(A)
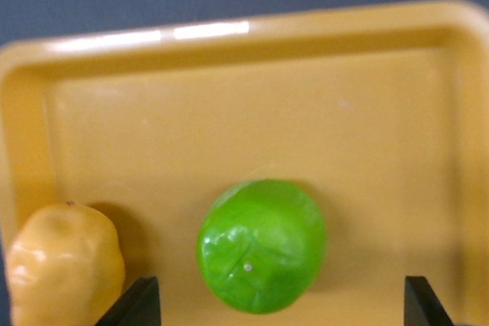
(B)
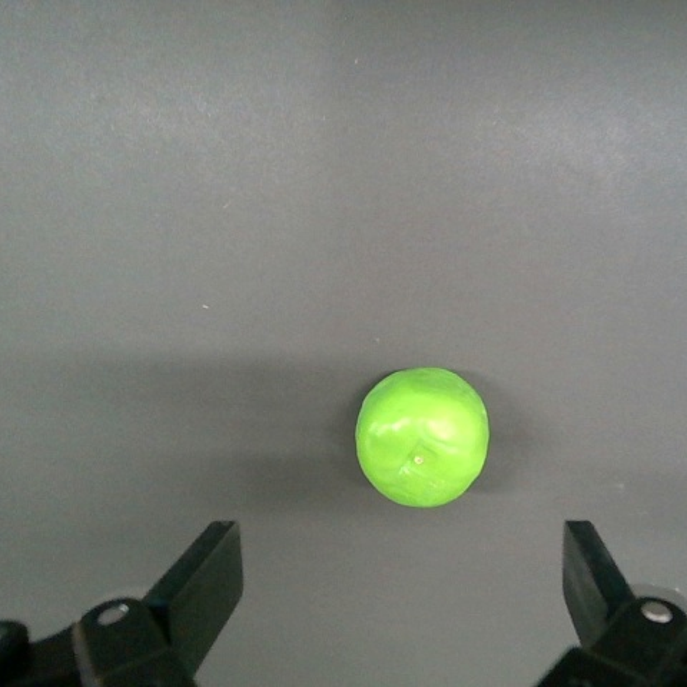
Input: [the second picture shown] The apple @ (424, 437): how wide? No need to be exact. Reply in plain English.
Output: Something like 7 centimeters.
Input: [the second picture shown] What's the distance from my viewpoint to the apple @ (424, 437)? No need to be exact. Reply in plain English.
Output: It's about 30 centimeters away.
